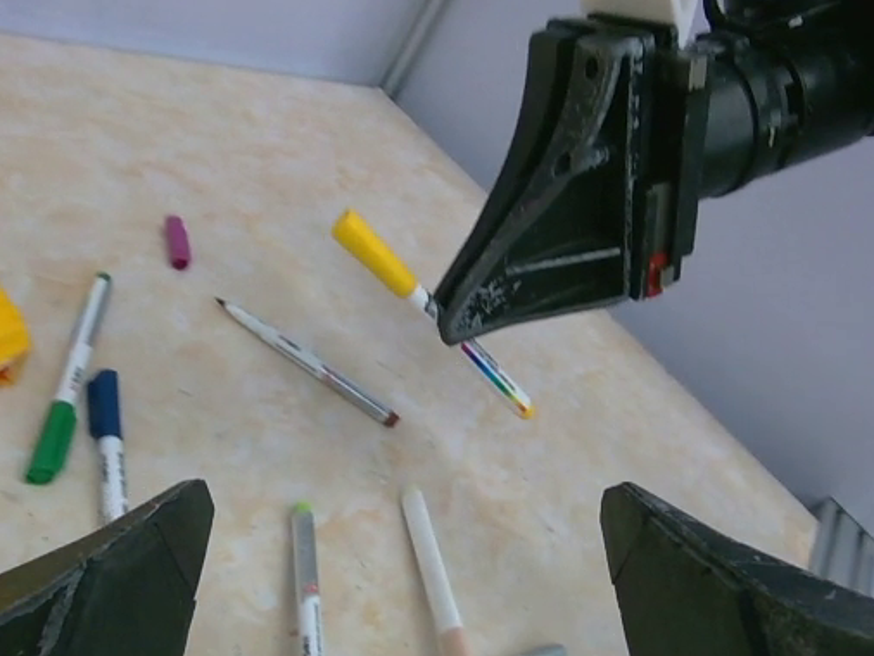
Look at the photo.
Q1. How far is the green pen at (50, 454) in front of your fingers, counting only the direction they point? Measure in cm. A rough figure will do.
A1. Around 9 cm.

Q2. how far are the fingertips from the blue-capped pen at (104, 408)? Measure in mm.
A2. Around 220 mm.

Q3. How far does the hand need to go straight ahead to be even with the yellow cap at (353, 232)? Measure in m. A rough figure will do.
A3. Around 0.12 m.

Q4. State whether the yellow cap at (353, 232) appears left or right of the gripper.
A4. Left.

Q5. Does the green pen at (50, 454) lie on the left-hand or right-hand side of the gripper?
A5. Left.

